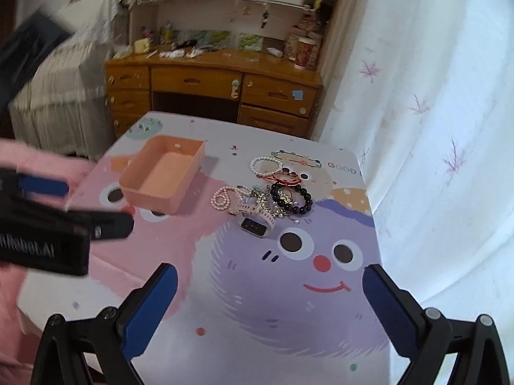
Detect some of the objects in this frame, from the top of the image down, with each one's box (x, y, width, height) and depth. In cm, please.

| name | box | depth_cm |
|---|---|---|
| wooden desk | [105, 50, 216, 87] | 92.8 |
| pink plastic box | [119, 135, 86, 80] | 42.6 |
| red bracelet | [267, 171, 35, 15] | 50.5 |
| black bead bracelet | [270, 182, 43, 33] | 45.0 |

